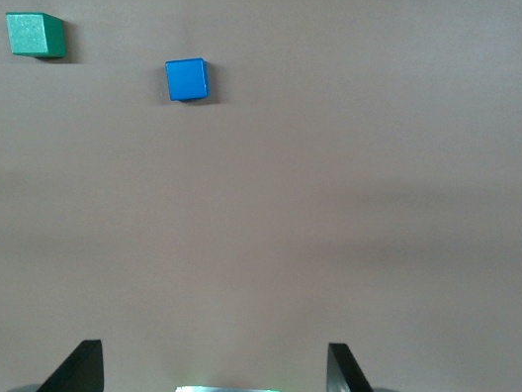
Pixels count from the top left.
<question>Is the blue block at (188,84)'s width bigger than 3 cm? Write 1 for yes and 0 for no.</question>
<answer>1</answer>
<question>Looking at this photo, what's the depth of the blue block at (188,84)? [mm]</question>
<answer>500 mm</answer>
